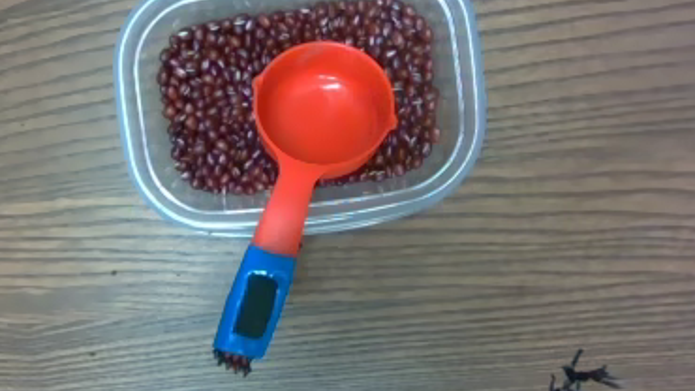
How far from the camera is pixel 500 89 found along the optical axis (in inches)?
13.59

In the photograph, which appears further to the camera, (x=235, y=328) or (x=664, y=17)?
(x=664, y=17)

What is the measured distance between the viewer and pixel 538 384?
1.176 ft

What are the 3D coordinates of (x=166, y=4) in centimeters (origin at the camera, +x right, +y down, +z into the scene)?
(-8.0, -8.4, 26.0)

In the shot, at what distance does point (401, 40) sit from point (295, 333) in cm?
16.9

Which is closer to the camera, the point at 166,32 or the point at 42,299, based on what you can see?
the point at 166,32

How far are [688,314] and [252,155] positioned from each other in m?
0.249

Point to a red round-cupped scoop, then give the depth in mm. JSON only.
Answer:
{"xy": [318, 113], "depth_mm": 284}

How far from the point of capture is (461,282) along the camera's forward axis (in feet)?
1.153

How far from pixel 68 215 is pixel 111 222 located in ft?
0.087

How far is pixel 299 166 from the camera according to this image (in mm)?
271

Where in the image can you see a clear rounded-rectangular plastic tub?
(139, 57)

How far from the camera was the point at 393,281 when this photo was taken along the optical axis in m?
0.349

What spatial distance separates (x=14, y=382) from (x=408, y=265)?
0.245m

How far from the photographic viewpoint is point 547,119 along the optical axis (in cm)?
34.8

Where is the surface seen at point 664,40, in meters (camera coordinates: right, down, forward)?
(0.162, -0.081, 0.349)

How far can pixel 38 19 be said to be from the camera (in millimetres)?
326

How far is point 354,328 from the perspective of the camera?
1.149ft
